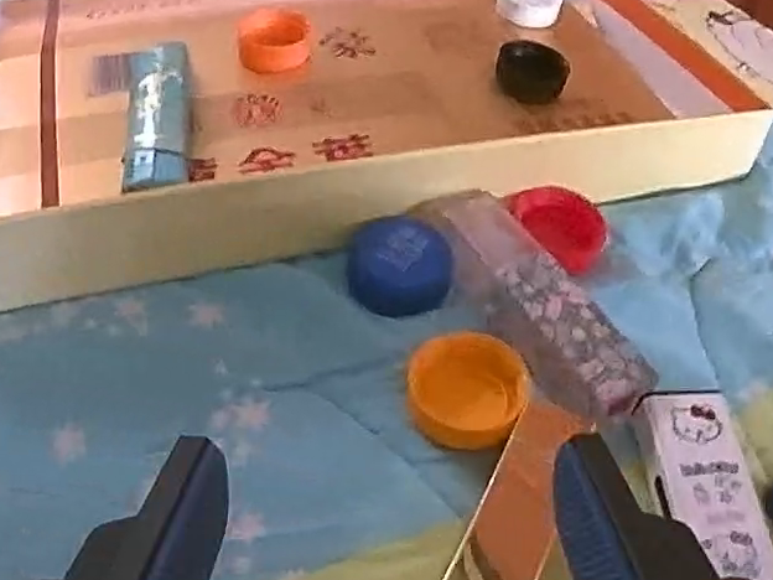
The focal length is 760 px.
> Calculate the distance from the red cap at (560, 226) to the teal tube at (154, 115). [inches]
5.5 inches.
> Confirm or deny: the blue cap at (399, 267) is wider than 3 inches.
No.
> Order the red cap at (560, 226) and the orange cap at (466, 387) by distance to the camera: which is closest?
The orange cap.
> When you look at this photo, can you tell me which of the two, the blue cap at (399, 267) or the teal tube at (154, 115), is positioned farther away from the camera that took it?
The teal tube.
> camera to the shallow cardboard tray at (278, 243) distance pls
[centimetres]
21.9 centimetres.
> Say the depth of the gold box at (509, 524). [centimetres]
15.2 centimetres.
